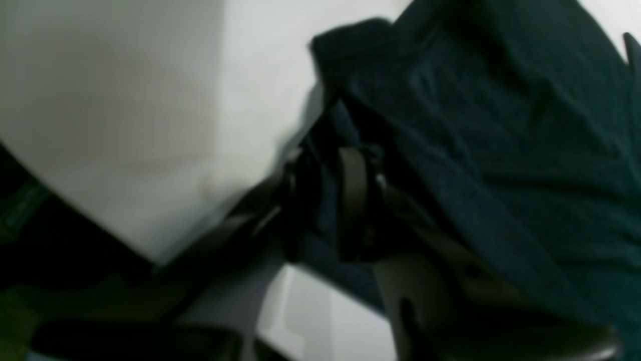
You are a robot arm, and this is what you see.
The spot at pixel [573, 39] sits 20.0 cm from the camera.
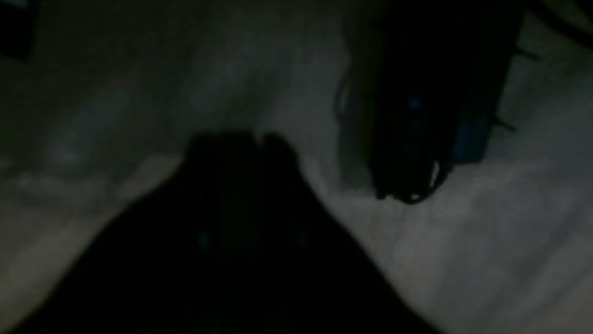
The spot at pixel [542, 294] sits 84.0 cm from the camera.
